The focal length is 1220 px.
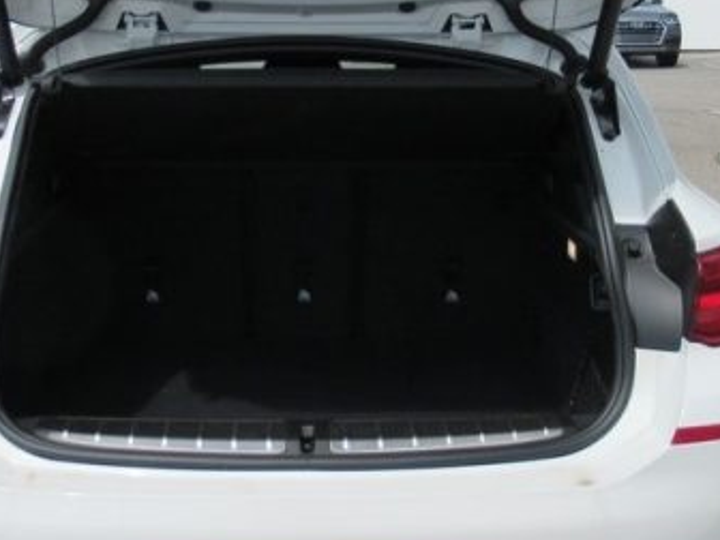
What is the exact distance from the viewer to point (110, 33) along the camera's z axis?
2828mm

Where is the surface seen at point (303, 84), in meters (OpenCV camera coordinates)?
(-0.14, -0.45, 2.94)

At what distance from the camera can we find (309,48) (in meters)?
2.87

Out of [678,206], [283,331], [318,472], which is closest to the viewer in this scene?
[318,472]

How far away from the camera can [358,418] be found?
8.31 feet

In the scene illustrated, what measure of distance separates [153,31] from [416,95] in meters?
0.67

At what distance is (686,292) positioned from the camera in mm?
2262

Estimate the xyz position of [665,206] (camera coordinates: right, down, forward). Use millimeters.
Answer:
(613, -128, 2464)

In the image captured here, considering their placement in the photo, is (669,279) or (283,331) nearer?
(669,279)

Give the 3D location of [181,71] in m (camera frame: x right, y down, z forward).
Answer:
(-0.43, -0.47, 2.88)

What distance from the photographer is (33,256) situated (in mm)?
2794

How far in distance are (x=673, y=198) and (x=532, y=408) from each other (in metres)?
0.65

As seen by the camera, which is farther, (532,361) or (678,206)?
(532,361)

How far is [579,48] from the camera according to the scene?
2.81 m

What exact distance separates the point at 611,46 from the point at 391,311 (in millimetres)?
1117

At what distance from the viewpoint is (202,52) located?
2805mm

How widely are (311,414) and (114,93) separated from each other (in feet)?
3.01

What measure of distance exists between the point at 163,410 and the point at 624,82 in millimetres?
1310

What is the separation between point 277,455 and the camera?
6.92 ft

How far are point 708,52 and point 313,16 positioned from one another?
28927 millimetres

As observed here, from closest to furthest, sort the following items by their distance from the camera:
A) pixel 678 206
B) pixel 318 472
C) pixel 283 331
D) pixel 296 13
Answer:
pixel 318 472 < pixel 678 206 < pixel 296 13 < pixel 283 331

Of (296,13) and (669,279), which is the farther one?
(296,13)

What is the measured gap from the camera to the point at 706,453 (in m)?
2.13
